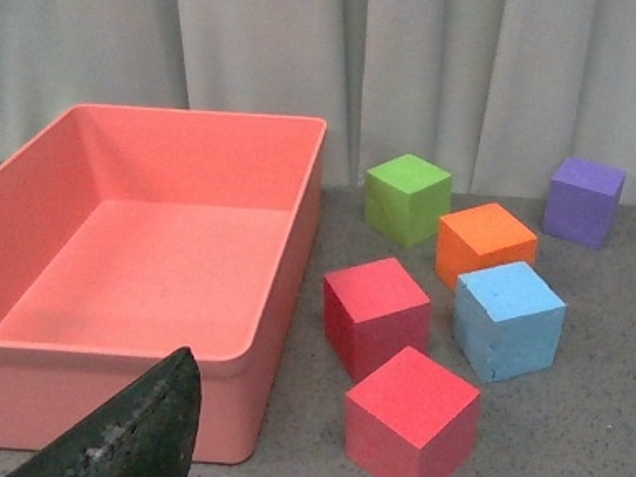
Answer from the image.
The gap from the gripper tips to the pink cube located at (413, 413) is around 0.295 m.
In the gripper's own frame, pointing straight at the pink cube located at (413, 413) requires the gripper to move down.
